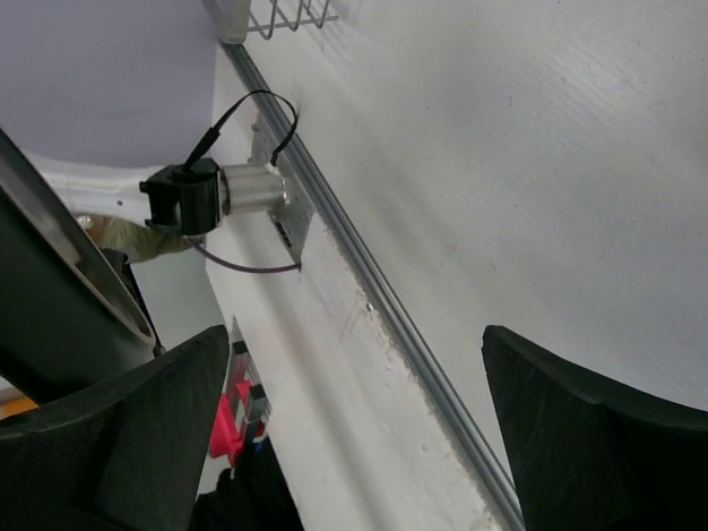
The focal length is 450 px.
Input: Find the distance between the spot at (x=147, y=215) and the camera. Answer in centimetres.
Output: Approx. 52.5 centimetres
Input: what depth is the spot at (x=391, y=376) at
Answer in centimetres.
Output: Approx. 45.0 centimetres
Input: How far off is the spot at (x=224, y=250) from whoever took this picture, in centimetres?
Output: Approx. 95.6 centimetres
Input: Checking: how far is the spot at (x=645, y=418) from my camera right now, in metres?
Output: Approx. 0.069 metres
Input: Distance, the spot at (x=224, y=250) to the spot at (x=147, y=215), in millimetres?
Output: Approx. 433 millimetres
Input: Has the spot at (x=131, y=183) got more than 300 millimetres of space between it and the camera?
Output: Yes
